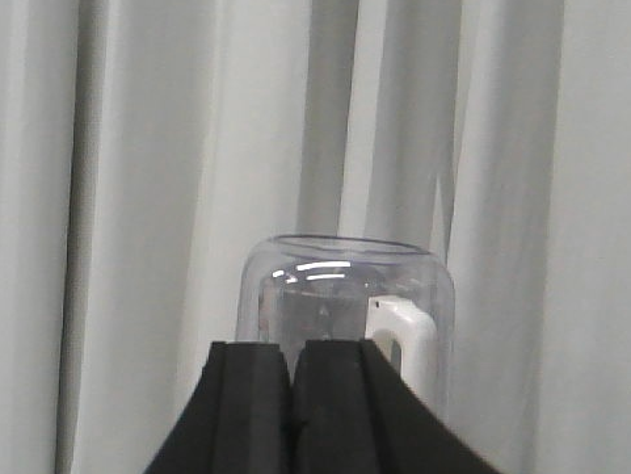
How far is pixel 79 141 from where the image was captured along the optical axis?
708 mm

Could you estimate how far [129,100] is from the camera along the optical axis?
683mm

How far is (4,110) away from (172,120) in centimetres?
17.7

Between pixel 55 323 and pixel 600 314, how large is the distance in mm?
575

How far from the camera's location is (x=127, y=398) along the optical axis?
69.6cm

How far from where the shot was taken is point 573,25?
0.710m

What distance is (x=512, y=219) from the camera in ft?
2.303

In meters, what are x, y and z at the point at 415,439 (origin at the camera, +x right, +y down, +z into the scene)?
(0.012, 0.025, 0.082)

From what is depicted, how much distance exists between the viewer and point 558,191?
0.698 metres

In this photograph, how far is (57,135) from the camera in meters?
0.691

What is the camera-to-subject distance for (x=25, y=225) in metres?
0.675

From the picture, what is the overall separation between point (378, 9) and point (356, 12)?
31mm

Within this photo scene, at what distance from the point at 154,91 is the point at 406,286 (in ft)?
1.145

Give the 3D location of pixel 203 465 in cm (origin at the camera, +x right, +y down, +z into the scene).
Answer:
(-1.4, 2.8, 8.0)

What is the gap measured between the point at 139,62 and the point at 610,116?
50.1 centimetres

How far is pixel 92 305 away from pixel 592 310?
1.708 feet

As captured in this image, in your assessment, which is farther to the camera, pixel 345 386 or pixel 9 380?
pixel 9 380

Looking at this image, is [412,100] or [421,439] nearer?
[421,439]

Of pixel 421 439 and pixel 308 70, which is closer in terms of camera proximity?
pixel 421 439

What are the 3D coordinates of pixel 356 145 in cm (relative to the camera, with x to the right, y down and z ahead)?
(4.3, -9.9, 69.5)

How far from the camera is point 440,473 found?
0.244ft
